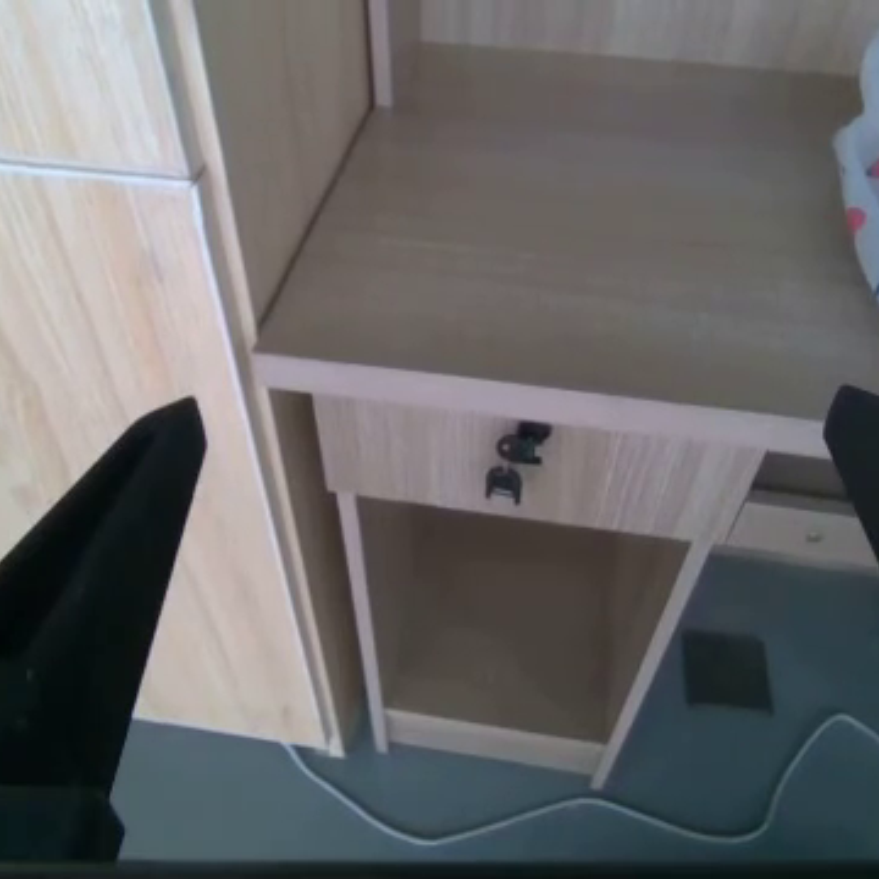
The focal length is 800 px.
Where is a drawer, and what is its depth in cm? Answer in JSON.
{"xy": [614, 479], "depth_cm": 52.8}
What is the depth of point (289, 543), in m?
0.63
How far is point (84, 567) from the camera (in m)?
0.09
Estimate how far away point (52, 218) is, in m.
0.43
